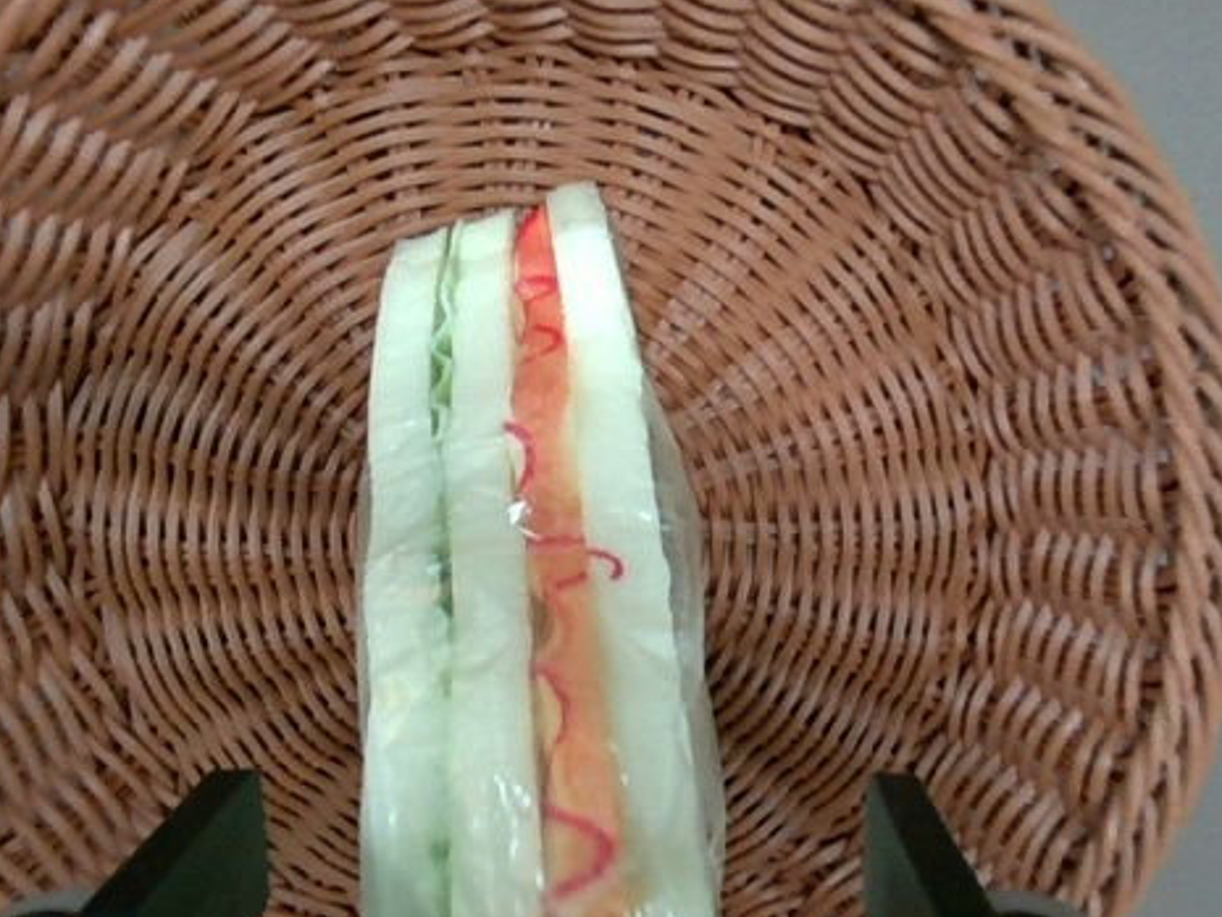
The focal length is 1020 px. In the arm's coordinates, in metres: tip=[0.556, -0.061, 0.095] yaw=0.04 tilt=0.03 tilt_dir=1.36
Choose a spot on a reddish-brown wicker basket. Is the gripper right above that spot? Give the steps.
Reddish-brown wicker basket: pixel (957, 345)
Where the gripper would land: (572, 789)
Gap right in the image ≈ 0.085 m
Gap up in the image ≈ 0.068 m
Image right, in the arm's axes = (cos(yaw), sin(yaw)) = (cos(0.04), sin(0.04)) = (0.999, 0.040)
Image up, in the arm's axes = (-sin(yaw), cos(yaw)) = (-0.040, 0.999)
Move = gap right · image right + gap up · image up = 0.085 · (0.999, 0.040) + 0.068 · (-0.040, 0.999) = (0.082, 0.071) m
New position = tip + move = (0.556, -0.061) + (0.082, 0.071) = (0.638, 0.010) m
Distance to move = √(0.082² + 0.071²) = 0.108 m
Lined up (within 0.02 m)? 0.108 ≥ 0.02, so no
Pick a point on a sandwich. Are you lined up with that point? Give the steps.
Sandwich: pixel (540, 660)
Where the gripper would land: (572, 789)
Gap right in the image ≈ -0.003 m
Gap up in the image ≈ 0.026 m
Image right, in the arm's axes = (cos(yaw), sin(yaw)) = (cos(0.04), sin(0.04)) = (0.999, 0.040)
Image up, in the arm's axes = (-sin(yaw), cos(yaw)) = (-0.040, 0.999)
Move = gap right · image right + gap up · image up = -0.003 · (0.999, 0.040) + 0.026 · (-0.040, 0.999) = (-0.004, 0.026) m
New position = tip + move = (0.556, -0.061) + (-0.004, 0.026) = (0.552, -0.035) m
Distance to move = √((-0.004)² + 0.026²) = 0.026 m
Lined up (within 0.02 m)? 0.026 ≥ 0.02, so no
